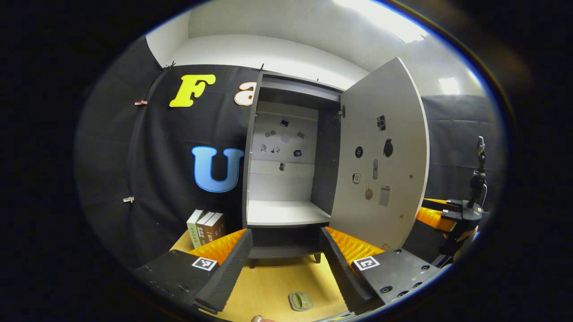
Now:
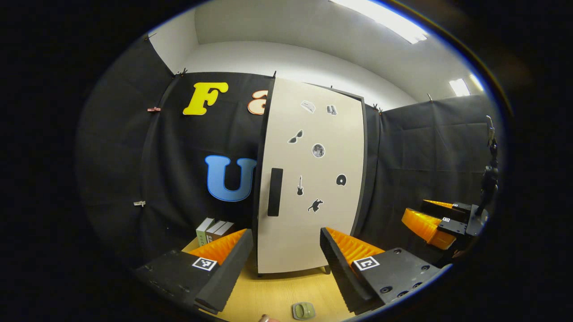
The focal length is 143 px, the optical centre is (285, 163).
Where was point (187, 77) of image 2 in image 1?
[175, 70]
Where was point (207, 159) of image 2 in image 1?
[194, 150]
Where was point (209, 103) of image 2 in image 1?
[196, 94]
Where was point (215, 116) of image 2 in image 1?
[202, 107]
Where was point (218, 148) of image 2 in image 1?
[205, 139]
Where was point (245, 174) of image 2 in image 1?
[232, 164]
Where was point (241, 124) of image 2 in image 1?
[227, 115]
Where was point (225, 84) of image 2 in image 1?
[213, 76]
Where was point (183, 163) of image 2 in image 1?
[170, 155]
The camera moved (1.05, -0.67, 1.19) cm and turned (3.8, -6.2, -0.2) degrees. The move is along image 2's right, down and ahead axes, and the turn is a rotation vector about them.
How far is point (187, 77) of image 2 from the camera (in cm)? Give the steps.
Match in image 1: (175, 70)
Lens distortion: too large to triangulate
Depth: about 72.4 cm
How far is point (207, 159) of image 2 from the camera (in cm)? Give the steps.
Match in image 1: (194, 150)
Lens distortion: too large to triangulate
Depth: about 78.3 cm
